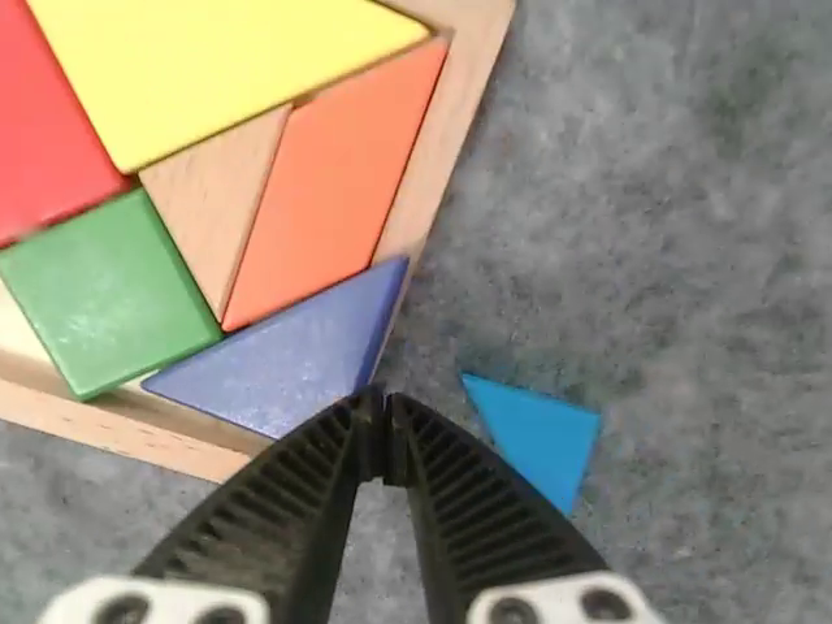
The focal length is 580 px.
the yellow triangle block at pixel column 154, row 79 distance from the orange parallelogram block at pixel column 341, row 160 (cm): 3.9
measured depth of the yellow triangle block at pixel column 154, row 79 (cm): 11.5
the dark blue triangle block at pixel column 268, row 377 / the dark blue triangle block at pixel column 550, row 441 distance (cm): 6.7
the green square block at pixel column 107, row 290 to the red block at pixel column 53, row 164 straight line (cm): 2.7
